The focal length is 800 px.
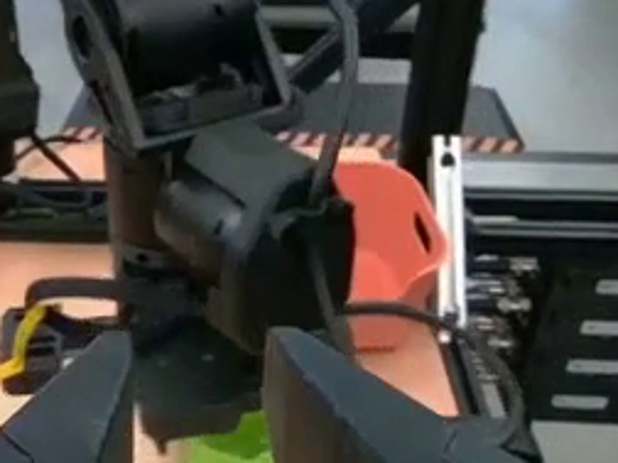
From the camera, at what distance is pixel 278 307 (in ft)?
1.003

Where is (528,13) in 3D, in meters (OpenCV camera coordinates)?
(0.950, -0.984, 3.880)

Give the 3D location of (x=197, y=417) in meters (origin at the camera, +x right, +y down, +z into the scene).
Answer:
(-0.050, 0.082, 0.349)

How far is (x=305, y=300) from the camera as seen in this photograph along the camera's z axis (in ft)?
1.023

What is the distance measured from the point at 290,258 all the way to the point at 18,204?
17.31 inches

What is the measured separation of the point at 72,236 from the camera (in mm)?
652

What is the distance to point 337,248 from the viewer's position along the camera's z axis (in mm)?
314

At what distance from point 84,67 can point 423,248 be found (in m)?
0.329

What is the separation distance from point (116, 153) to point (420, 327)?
1.067 ft

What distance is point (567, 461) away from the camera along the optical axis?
1605mm

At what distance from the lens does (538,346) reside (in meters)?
0.734

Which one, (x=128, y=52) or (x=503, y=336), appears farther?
(x=503, y=336)

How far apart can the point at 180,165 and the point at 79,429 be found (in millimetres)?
253

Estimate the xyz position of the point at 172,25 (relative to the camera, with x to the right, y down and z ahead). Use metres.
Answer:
(-0.054, -0.082, 0.311)

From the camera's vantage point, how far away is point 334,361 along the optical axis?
3.78 inches

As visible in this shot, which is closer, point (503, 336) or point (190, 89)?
point (190, 89)

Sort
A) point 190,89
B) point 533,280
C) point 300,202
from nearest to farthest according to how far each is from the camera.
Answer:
point 300,202 < point 190,89 < point 533,280

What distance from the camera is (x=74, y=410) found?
0.251ft

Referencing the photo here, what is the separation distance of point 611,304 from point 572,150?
2.148 metres

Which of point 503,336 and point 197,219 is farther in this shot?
point 503,336

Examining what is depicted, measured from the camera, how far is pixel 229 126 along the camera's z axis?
0.324m

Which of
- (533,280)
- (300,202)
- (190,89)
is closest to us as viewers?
(300,202)

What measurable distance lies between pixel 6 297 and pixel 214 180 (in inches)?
13.76
